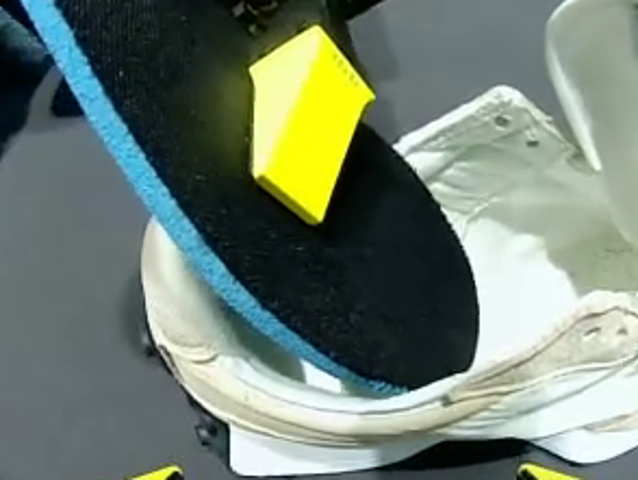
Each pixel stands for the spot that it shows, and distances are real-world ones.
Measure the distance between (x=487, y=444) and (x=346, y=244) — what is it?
128mm

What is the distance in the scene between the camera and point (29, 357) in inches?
8.90

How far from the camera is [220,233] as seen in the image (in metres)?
0.073

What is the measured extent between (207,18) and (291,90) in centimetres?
2.8

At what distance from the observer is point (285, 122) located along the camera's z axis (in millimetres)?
90

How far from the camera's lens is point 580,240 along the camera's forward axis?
0.558ft

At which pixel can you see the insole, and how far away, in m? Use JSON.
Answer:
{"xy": [235, 181], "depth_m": 0.081}

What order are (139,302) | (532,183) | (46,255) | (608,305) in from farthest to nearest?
(46,255), (139,302), (532,183), (608,305)

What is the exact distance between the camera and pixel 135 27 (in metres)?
0.069

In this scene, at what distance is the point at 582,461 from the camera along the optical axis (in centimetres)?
15.7

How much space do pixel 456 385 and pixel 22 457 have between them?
0.752 ft

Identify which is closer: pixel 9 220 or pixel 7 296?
pixel 7 296

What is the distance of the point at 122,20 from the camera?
0.066 meters

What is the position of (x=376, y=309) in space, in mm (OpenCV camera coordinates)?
(14, 17, 111)

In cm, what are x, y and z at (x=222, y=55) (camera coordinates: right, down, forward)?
(-2.1, -4.1, 9.5)

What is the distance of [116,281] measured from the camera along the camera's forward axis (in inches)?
9.74

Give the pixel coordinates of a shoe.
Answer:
[602,276]

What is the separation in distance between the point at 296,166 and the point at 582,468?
181 millimetres

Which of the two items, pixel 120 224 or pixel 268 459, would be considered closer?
pixel 268 459
